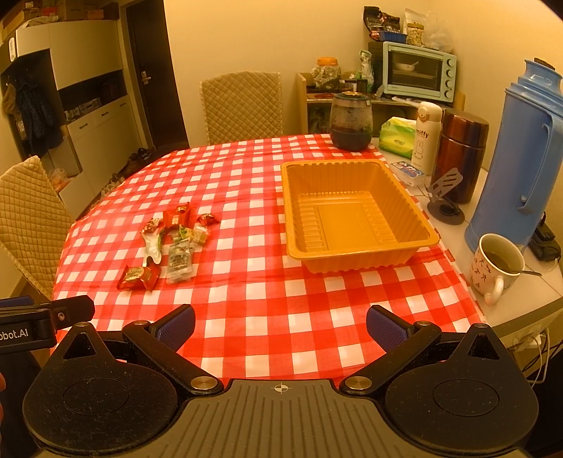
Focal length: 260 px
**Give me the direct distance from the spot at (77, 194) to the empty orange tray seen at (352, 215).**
94.8 inches.

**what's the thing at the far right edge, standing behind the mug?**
It's a tall blue jug with a lid and a handle.

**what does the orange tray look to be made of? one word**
Plastic

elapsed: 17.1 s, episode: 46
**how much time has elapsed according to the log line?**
17.1 s

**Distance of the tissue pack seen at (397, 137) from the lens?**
26.0 inches.

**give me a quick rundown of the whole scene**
A table with a checked cloth holds an empty orange tray on the right and a small cluster of packaged items on the left. Black gripper parts reach in from the bottom of the view. Around the table are quilted chairs, a side counter with drinkware, and a toaster oven at the back.

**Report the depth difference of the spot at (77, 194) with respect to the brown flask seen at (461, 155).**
55.6 inches.

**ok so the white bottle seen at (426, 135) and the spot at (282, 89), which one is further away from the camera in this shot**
The spot at (282, 89).

